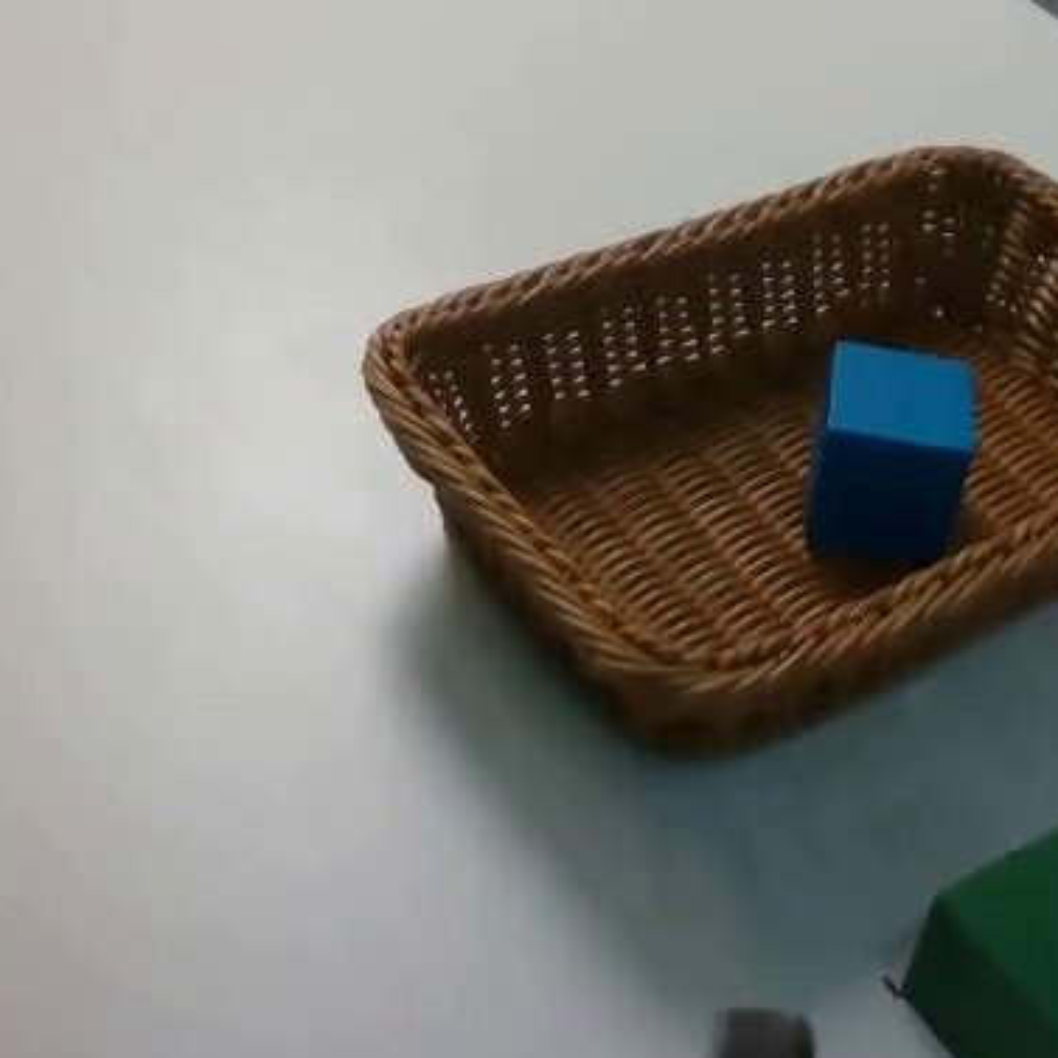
* **distance camera to the blue cube located at [888, 450]:** 56.6 centimeters.
* **breadth of the blue cube located at [888, 450]:** 5.0 centimeters.
* **the blue cube located at [888, 450] length:** 7.6 centimeters.
* **estimated depth of the green cube located at [1048, 972]:** 44.6 centimeters.
* **the basket distance from lens:** 50.1 centimeters.
